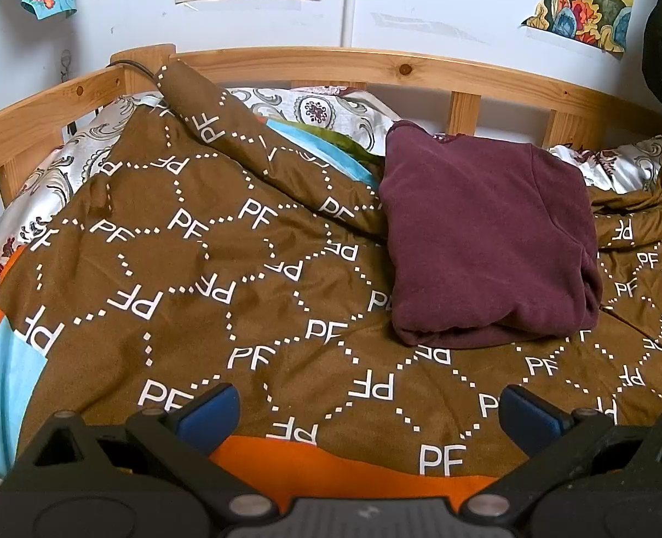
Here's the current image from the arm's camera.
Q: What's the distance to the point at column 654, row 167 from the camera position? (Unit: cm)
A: Roughly 49.2 cm.
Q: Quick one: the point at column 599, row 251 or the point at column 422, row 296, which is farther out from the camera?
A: The point at column 599, row 251 lies farther out.
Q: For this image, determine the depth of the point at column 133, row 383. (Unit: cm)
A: Its depth is about 22.9 cm.
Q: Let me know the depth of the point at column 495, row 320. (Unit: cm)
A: Close to 29.7 cm.
